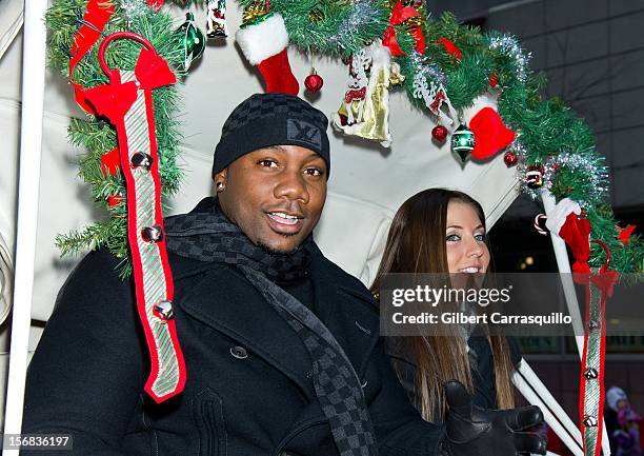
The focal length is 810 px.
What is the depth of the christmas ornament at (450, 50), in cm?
274.4
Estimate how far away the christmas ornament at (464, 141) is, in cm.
280.7
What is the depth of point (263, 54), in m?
2.150
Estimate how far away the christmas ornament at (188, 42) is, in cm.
186.6
